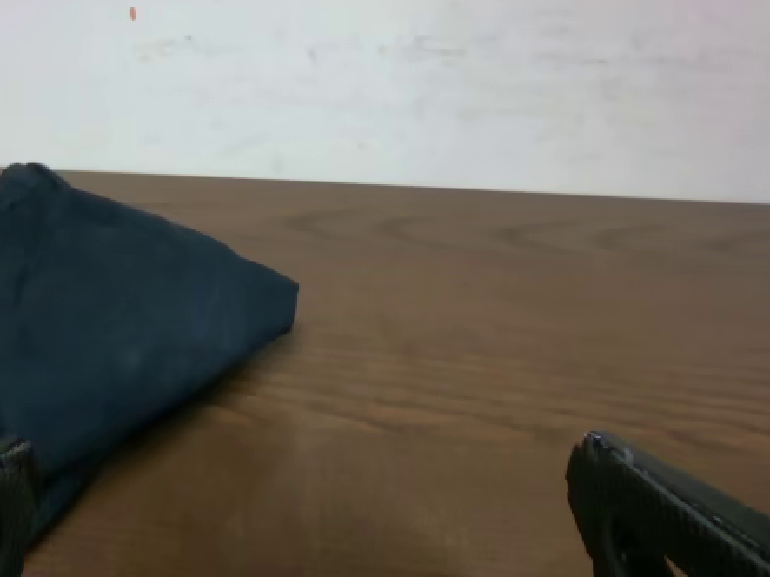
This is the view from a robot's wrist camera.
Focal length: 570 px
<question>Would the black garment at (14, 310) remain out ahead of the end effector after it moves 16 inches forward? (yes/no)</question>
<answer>no</answer>
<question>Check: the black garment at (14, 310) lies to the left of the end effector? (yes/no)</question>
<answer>yes</answer>
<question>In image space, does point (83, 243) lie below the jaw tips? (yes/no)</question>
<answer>no</answer>
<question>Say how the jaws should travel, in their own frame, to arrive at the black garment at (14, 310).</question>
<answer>left 5.7 inches; down 2.7 inches; forward 6.6 inches</answer>
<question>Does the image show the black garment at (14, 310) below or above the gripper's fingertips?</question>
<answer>above</answer>
